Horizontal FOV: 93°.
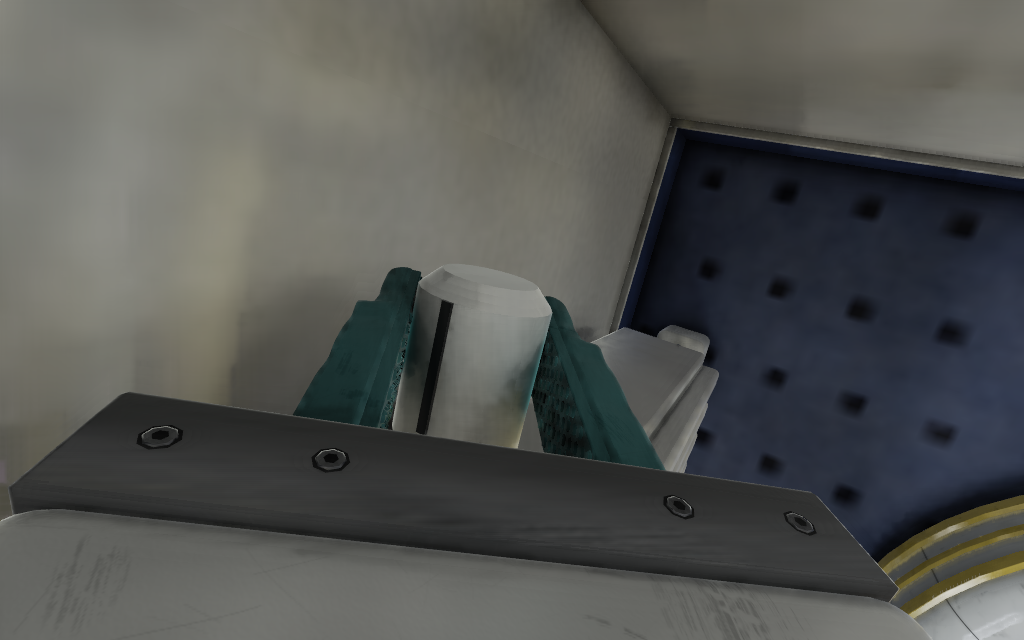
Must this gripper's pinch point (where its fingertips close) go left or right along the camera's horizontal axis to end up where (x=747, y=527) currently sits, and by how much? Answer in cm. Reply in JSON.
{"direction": "right", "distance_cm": 4.9}

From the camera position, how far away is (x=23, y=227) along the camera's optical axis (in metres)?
0.123

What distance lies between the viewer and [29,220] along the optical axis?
0.406ft

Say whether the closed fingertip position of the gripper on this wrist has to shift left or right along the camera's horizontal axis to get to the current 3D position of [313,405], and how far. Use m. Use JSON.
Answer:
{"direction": "left", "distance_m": 0.022}

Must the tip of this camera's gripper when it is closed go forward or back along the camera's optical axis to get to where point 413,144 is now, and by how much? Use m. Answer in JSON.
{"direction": "forward", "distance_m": 0.047}

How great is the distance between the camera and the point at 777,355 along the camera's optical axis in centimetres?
62.9

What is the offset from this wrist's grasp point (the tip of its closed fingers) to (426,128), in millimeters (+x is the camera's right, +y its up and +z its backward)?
(-27, 89, -51)

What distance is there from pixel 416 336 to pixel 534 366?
1.42 inches

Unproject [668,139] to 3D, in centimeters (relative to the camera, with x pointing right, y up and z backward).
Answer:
(18.9, 21.8, -59.5)

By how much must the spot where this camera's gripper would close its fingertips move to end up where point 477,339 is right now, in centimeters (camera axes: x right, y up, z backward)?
(0.5, -0.8, 5.1)

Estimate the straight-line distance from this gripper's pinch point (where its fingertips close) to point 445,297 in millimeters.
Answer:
51

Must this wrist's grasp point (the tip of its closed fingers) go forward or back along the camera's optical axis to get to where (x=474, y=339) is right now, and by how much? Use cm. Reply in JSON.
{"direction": "back", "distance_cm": 5.1}

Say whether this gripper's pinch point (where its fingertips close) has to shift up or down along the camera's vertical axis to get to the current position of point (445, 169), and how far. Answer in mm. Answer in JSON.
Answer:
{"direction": "up", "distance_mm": 76}

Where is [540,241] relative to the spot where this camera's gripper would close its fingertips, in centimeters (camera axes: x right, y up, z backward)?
(3.7, 5.9, -20.1)

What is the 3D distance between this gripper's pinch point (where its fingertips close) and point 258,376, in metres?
0.092

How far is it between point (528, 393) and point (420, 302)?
1.69 inches

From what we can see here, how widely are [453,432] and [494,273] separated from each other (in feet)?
0.168

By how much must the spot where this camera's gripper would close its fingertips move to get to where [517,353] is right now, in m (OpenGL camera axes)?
(0.016, -0.012, 0.046)

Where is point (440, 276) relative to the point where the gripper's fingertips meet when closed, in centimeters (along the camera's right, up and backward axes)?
(-0.6, 1.0, 4.3)

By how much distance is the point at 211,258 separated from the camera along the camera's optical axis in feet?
0.546
